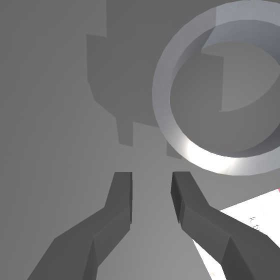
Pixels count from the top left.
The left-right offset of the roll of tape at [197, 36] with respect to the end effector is 2.6 centimeters to the right.
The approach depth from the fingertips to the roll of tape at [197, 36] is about 2.8 centimeters.
